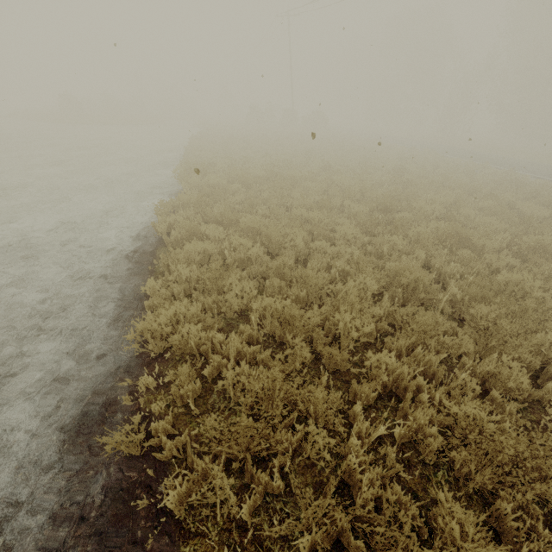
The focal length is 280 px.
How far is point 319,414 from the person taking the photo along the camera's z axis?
2.95 meters

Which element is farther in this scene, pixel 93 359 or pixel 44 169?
pixel 44 169

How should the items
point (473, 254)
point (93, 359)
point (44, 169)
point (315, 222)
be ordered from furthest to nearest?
point (44, 169) → point (315, 222) → point (473, 254) → point (93, 359)

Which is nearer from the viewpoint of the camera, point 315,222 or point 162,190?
point 315,222

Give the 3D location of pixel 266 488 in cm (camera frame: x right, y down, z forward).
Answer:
(-8, 192, 249)

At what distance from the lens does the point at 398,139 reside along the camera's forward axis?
32750mm

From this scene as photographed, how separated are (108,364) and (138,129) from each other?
1342 inches

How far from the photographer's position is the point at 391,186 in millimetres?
11352

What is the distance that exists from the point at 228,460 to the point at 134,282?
3838 mm

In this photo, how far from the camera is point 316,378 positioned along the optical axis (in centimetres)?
356

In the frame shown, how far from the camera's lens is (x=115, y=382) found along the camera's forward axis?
348 centimetres

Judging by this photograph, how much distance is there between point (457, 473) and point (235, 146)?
21.0m

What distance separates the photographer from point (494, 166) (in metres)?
19.2

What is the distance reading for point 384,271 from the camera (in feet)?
20.3

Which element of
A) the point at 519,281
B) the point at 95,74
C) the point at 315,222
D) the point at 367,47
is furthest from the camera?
the point at 95,74

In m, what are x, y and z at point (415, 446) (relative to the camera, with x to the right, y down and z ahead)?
(1.50, 1.83, 2.97)

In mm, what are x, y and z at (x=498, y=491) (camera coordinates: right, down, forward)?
(2004, 1934, 2480)

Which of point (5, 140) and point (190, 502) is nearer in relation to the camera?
point (190, 502)

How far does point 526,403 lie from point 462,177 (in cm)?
1454

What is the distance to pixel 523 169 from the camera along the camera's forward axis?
1820cm
